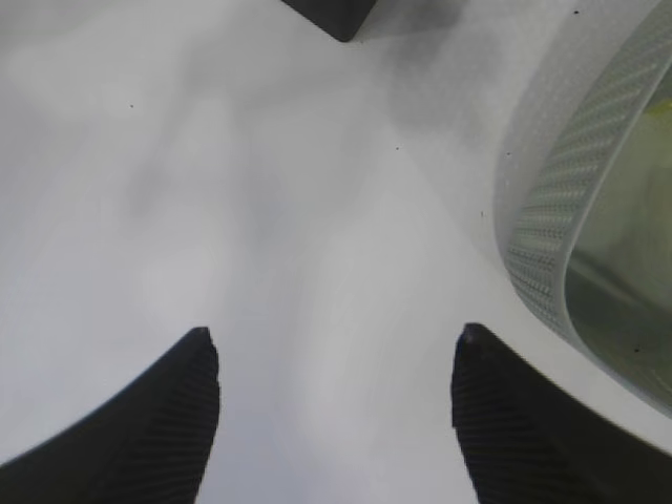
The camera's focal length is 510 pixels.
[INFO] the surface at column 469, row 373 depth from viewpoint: 10.5cm
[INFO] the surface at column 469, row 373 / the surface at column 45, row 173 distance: 25.2cm
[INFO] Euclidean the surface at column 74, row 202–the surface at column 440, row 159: 19.7cm
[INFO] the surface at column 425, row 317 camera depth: 28.7cm
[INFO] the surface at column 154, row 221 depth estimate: 27.6cm
